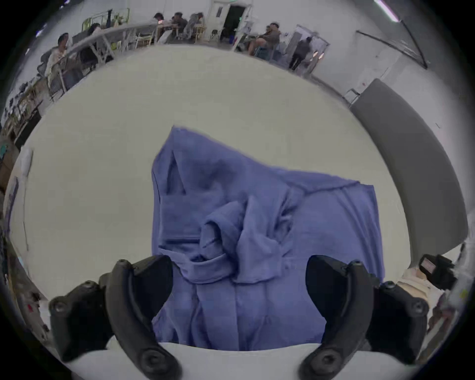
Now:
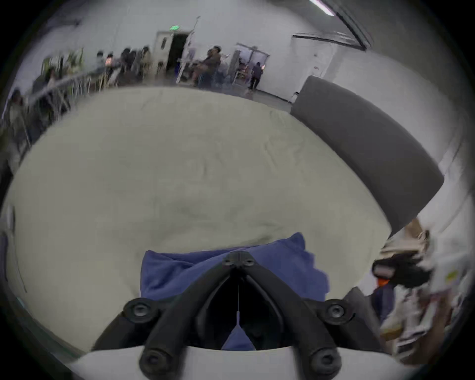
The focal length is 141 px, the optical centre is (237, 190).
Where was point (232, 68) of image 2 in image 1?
[291, 48]
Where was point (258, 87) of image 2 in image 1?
[314, 74]
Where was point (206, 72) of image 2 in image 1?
[264, 47]
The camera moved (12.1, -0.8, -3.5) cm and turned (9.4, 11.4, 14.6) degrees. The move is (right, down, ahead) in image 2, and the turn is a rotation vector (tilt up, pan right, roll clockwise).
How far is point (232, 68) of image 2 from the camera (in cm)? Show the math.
Same point in image 1: (291, 48)
Lens distortion: too large to triangulate
Depth by eye ≈ 490.7 cm
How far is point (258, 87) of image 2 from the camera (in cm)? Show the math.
Same point in image 1: (314, 74)
Lens distortion: too large to triangulate
Depth by eye ≈ 598.9 cm
